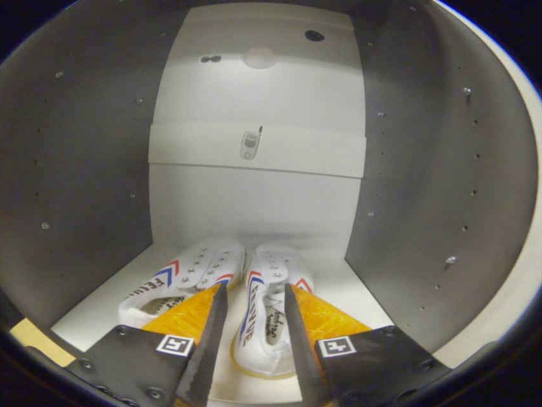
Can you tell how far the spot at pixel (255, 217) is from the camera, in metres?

0.314

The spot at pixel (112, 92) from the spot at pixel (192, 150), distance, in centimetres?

15.9

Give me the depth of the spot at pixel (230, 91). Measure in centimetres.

27.2

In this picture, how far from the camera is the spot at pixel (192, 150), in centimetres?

28.7

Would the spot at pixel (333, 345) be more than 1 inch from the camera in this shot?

Yes

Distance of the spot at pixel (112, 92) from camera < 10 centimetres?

No

